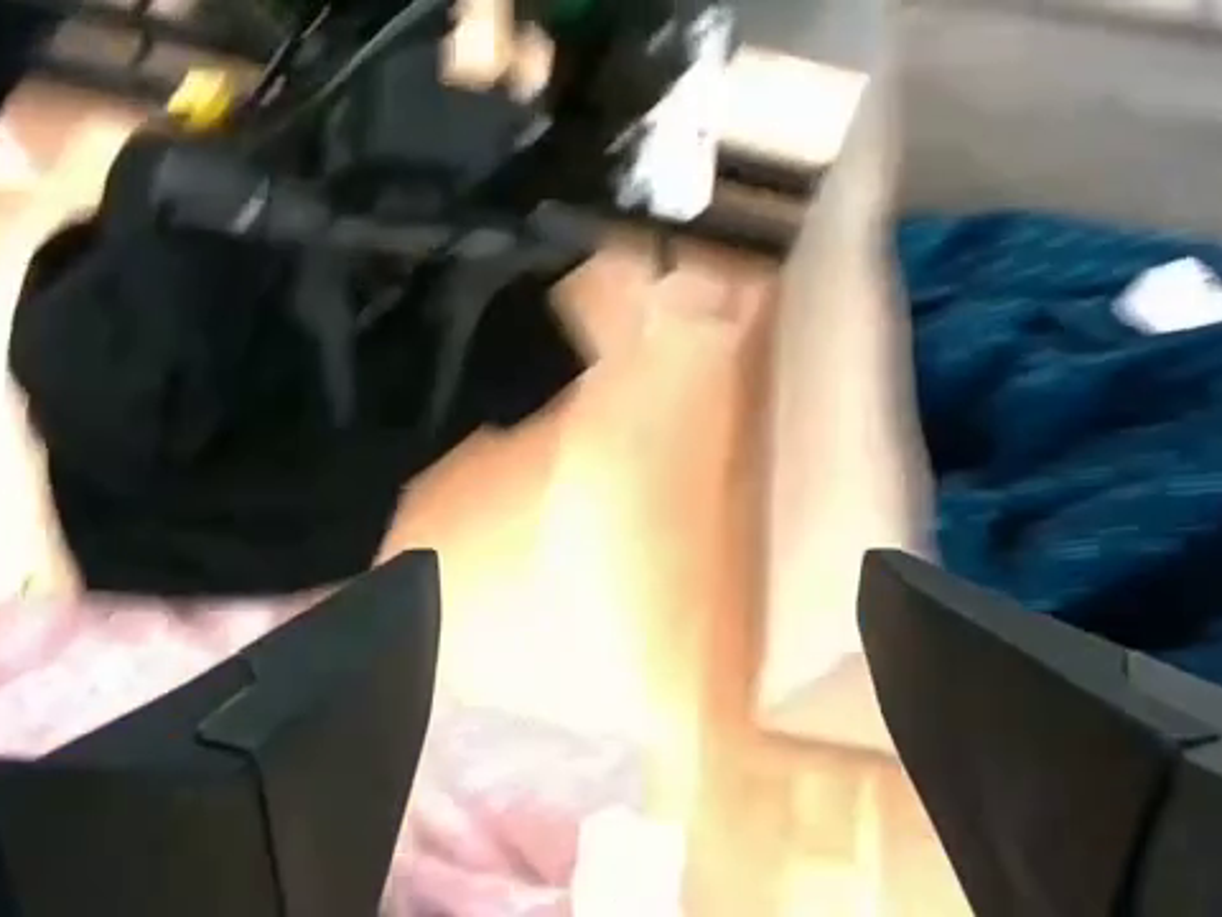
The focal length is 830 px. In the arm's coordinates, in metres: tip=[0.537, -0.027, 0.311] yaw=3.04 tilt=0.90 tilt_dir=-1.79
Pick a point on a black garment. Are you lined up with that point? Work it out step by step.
Black garment: at (245, 406)
Spot straight below the gripper: (499, 837)
Gap right in the picture ~ -0.138 m
Gap up in the picture ~ 0.186 m
Picture right, in the arm's axes = (cos(yaw), sin(yaw)) = (cos(3.04), sin(3.04)) = (-0.995, 0.101)
Picture up, in the arm's axes = (-sin(yaw), cos(yaw)) = (-0.101, -0.995)
Move = gap right * picture right + gap up * picture up = -0.138 * (-0.995, 0.101) + 0.186 * (-0.101, -0.995) = (0.119, -0.199) m
Goal = tip + move = (0.537, -0.027) + (0.119, -0.199) = (0.656, -0.226) m
Length of the move = sqrt(0.119**2 + (-0.199)**2) = 0.232 m
Lined up (within 0.02 m)? 0.232 >= 0.02, so no
